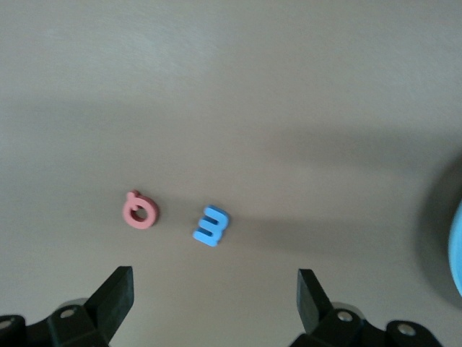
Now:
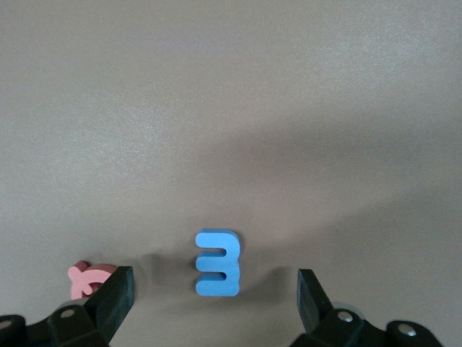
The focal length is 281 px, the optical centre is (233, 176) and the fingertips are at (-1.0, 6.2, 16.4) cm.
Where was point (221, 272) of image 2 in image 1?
[210, 232]
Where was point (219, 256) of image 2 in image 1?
[213, 224]
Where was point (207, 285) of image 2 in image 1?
[200, 235]
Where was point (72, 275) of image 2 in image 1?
[129, 197]
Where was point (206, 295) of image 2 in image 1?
[197, 239]
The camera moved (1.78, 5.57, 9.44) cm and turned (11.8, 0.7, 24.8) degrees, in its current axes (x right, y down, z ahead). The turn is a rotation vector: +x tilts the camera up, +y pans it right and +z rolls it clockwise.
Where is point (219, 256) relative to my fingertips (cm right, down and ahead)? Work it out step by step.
In image 1: (213, 224)
Lens distortion: small
Corrected for the turn = (213, 224) rotated by (-11.8, -0.7, -24.8) degrees = (245, 290)
Parallax in y = 290 - 256 = 34 px
Pixels from centre = 290 - 176 = 114 px
Depth = (focal length * move down - pixels from centre * move ahead) / parallax = (281 * 5.57 - 114 * 9.44) / 34 = (1565.17 - 1076.16) / 34 = 489.01 / 34 = 14.4 cm
Right of the camera = (x - centre x) * depth / focal length = (219 - 233) * 14.4 / 281 = -0.7 cm
Down from the camera = (y - centre y) * depth / focal length = (256 - 176) * 14.4 / 281 = 4.1 cm
From the fingertips = (right, down, depth) - fingertips = (-0.7, 4.1, 14.4) - (-1.0, 6.2, 16.4) = (0.3, -2.1, -2.0) cm
Would closing now pinch that exact spot? no
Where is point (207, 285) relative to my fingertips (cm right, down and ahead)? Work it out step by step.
In image 1: (200, 235)
Lens distortion: small
Corrected for the turn = (200, 235) rotated by (-11.8, -0.7, -24.8) degrees = (237, 307)
Parallax in x = 237 - 207 = 30 px
Pixels from centre = 237 - 233 = 4 px
Depth = (focal length * move right - pixels from centre * move ahead) / parallax = (281 * 1.78 - 4 * 9.44) / 30 = (500.18 - 37.76) / 30 = 462.42 / 30 = 15.4 cm
Right of the camera = (x - centre x) * depth / focal length = (207 - 233) * 15.4 / 281 = -1.4 cm
Down from the camera = (y - centre y) * depth / focal length = (285 - 176) * 15.4 / 281 = 6.0 cm
From the fingertips = (right, down, depth) - fingertips = (-1.4, 6.0, 15.4) - (-1.0, 6.2, 16.4) = (-0.4, -0.2, -1.0) cm
Would closing now pinch that exact spot? yes
